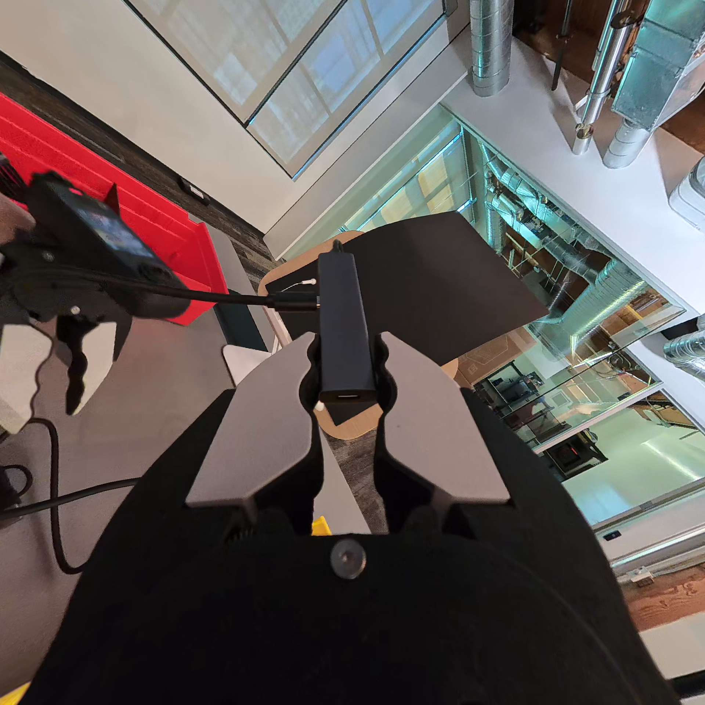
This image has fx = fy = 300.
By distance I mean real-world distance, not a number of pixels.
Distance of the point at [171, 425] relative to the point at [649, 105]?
2886 millimeters

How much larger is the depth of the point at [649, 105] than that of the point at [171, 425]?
1367 millimeters

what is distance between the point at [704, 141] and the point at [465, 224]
2995 millimeters

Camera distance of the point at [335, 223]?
3688 millimeters

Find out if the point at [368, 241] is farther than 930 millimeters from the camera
no

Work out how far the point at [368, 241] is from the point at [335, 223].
3448 millimeters

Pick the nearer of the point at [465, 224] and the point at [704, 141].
the point at [465, 224]

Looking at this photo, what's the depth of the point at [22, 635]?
208 millimeters

